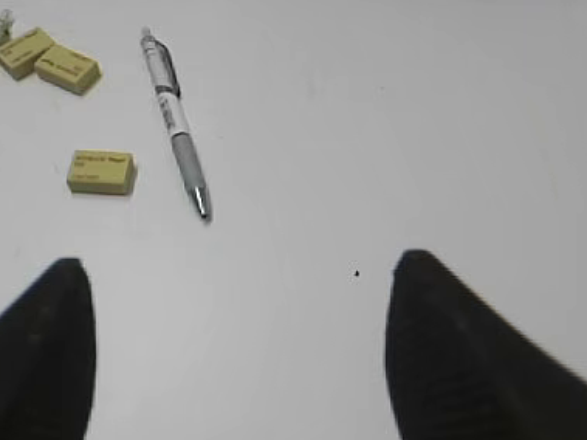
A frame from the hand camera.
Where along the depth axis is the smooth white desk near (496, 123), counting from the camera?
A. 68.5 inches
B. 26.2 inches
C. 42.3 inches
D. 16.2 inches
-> D
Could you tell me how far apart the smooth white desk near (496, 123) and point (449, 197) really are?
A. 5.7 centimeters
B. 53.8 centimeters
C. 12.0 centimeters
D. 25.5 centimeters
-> A
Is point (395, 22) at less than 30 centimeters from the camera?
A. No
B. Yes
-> A
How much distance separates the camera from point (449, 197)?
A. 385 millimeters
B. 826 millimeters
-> A
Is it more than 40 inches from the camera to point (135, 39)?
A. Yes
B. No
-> B
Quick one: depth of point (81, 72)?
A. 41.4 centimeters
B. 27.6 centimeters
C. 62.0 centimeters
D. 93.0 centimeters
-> A
